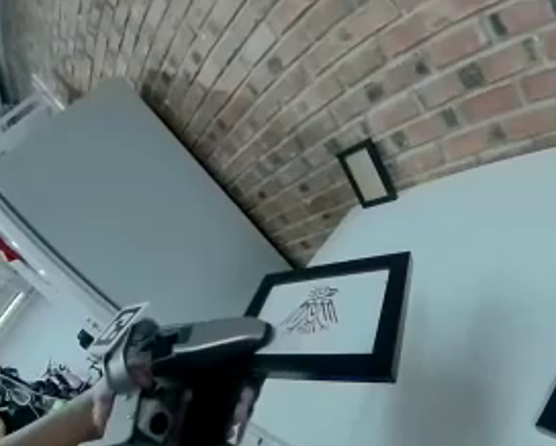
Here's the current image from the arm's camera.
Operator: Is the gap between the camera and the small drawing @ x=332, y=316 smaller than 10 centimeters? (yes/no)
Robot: no
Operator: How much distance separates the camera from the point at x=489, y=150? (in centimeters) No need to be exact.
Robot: Along the camera's viewing axis, the point at x=489, y=150 is 54 centimeters out.
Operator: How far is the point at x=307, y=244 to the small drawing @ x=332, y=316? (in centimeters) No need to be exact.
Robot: The point at x=307, y=244 and the small drawing @ x=332, y=316 are 89 centimeters apart.
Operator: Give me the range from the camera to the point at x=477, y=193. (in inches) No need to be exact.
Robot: From where the picture was taken, the point at x=477, y=193 is about 19 inches away.
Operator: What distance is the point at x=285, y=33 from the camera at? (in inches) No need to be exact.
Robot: Seen from the camera, the point at x=285, y=33 lies at a depth of 26 inches.
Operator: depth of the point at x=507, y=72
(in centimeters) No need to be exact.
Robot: From the lens, the point at x=507, y=72 is about 44 centimeters away.
